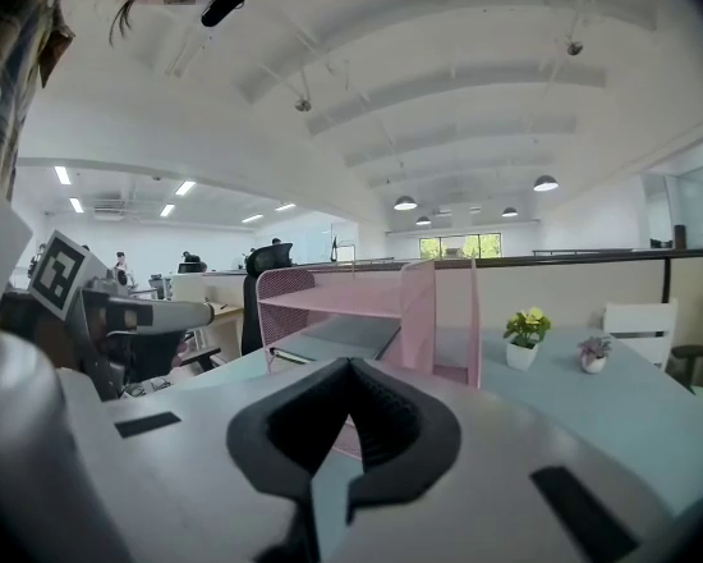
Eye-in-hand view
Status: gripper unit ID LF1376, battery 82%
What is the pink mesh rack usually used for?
It is used to hold and sort papers, folders and other desk items.
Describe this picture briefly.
A black gripper points toward a light blue table holding a pink mesh rack and two small potted plants, inside a large white room with people in the background.
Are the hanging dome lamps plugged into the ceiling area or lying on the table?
Hanging from the ceiling
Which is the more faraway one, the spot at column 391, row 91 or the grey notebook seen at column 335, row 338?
The spot at column 391, row 91
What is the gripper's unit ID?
The gripper's unit ID is LF1376.
